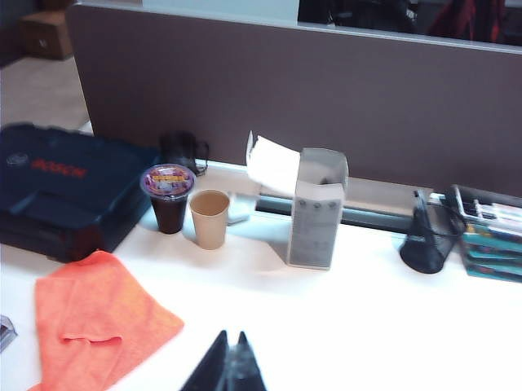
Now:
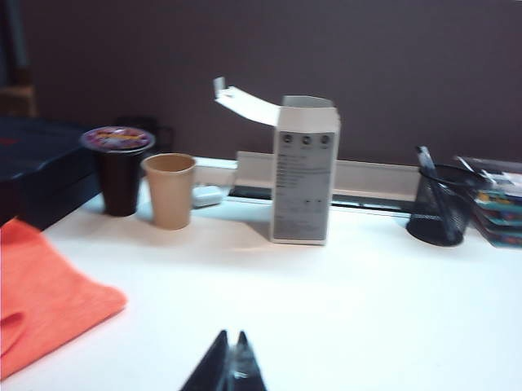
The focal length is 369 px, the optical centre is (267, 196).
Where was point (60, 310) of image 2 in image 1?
[142, 332]
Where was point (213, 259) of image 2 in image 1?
[243, 282]
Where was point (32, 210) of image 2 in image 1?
[108, 239]
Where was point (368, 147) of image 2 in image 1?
[378, 166]
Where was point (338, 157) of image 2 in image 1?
[352, 172]
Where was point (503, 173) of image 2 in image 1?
[493, 205]
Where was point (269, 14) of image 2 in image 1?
[295, 56]
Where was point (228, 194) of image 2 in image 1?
[255, 207]
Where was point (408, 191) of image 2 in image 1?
[410, 206]
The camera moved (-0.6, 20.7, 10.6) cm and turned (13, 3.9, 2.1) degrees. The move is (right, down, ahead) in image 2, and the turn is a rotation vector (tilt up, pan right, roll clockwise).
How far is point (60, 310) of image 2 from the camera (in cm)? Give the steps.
In image 1: (142, 332)
Lens distortion: small
Corrected for the turn = (142, 332) rotated by (-13, -3.9, -2.1) degrees = (103, 449)
Disparity in y = 449 - 310 = 139 px
Pixels from centre = 449 - 196 = 253 px
Depth = (focal length × move down - pixels from centre × move ahead) / disparity = (369 × 20.7 - 253 × 10.6) / 139 = (7638.3 - 2681.8) / 139 = 4956.5 / 139 = 35.7 cm
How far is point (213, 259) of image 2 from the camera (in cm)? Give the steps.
In image 1: (243, 282)
Lens distortion: small
Corrected for the turn = (243, 282) rotated by (-13, -3.9, -2.1) degrees = (219, 379)
Disparity in y = 379 - 259 = 120 px
Pixels from centre = 379 - 196 = 183 px
Depth = (focal length × move down - pixels from centre × move ahead) / disparity = (369 × 20.7 - 183 × 10.6) / 120 = (7638.3 - 1939.8) / 120 = 5698.5 / 120 = 47.5 cm
